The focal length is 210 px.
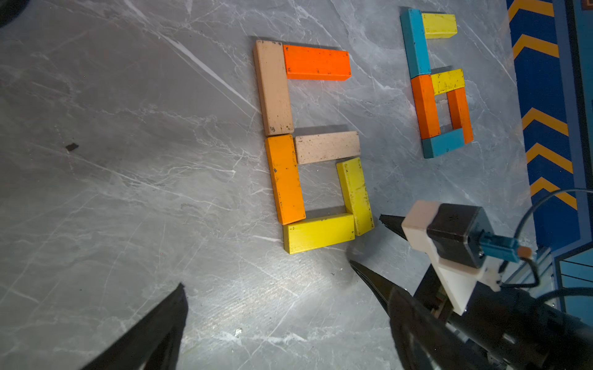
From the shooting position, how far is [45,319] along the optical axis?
15.3cm

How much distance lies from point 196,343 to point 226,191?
5.39 inches

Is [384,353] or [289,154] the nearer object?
[289,154]

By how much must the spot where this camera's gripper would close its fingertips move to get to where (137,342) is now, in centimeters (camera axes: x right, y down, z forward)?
(-4.7, -0.4, -3.2)

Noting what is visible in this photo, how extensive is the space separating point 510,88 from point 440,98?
0.875 ft

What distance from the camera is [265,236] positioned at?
0.733 ft

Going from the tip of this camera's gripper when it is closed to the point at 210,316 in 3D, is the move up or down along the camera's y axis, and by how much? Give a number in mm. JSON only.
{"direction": "down", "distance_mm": 71}

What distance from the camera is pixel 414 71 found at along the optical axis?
31.6 centimetres

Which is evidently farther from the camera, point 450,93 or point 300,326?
point 450,93

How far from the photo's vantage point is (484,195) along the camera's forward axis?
0.411 metres

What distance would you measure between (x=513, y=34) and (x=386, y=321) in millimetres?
704

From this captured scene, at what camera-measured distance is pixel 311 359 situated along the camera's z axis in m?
0.245

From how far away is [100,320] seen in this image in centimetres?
16.6

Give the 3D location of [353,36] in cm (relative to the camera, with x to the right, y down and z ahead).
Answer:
(8.6, -18.3, 27.8)

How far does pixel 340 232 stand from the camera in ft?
0.811

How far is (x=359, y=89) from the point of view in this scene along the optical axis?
0.280m

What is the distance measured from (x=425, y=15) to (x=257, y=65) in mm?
292

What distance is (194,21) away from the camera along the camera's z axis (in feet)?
0.647

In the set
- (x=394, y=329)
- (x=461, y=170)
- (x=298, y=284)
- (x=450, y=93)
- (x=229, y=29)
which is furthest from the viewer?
(x=461, y=170)

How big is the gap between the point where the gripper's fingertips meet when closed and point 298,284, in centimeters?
15.6

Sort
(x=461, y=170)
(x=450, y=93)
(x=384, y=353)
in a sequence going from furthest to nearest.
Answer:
1. (x=461, y=170)
2. (x=450, y=93)
3. (x=384, y=353)

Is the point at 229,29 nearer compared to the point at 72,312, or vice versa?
the point at 72,312

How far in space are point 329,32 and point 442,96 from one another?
0.238 metres

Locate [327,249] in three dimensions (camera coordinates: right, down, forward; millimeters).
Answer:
(47, 79, 257)

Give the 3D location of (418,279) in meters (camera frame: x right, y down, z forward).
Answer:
(0.202, 0.144, 0.326)

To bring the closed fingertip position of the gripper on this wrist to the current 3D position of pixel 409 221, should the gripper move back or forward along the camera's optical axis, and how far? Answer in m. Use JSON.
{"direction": "forward", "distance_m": 0.073}

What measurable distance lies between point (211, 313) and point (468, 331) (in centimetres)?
23.6
